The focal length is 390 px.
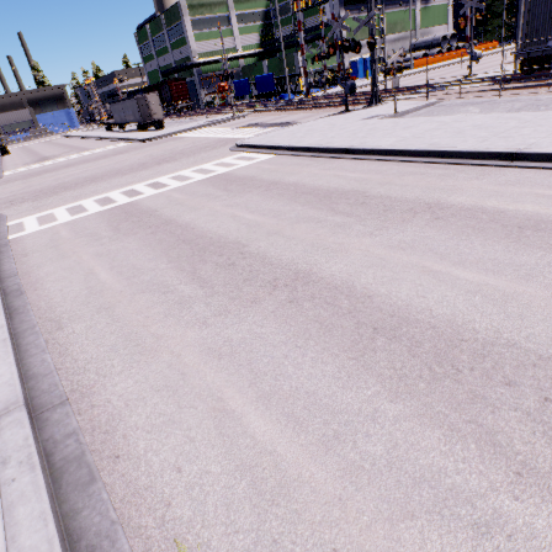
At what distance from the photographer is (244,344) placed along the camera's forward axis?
518 cm

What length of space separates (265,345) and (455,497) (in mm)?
2661

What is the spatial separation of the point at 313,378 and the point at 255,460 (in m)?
1.15

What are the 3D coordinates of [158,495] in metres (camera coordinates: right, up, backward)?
(-1.03, -1.92, -3.41)

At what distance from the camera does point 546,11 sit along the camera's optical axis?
20.6m

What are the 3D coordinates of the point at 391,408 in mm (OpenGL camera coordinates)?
(1112, -1285, -3858)

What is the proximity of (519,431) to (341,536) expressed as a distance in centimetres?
177

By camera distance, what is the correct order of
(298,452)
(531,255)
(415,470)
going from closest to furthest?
1. (415,470)
2. (298,452)
3. (531,255)

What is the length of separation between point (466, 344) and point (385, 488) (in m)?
2.06

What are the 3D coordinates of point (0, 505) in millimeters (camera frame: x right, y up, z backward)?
(-2335, -1947, -3260)

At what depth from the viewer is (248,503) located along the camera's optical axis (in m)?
3.22

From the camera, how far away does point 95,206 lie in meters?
14.3

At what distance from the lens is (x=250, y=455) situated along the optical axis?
3633 mm

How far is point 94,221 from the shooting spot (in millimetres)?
12379

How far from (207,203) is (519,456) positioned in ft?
33.3

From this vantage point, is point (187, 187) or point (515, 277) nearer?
point (515, 277)

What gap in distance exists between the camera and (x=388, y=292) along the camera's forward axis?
572 centimetres

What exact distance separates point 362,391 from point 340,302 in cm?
178

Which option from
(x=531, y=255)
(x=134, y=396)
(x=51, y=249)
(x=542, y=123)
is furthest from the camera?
(x=542, y=123)

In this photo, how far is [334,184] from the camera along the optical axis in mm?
11279

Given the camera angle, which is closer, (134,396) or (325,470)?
(325,470)

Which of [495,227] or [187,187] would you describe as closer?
[495,227]

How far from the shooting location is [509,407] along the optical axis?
3.66 m
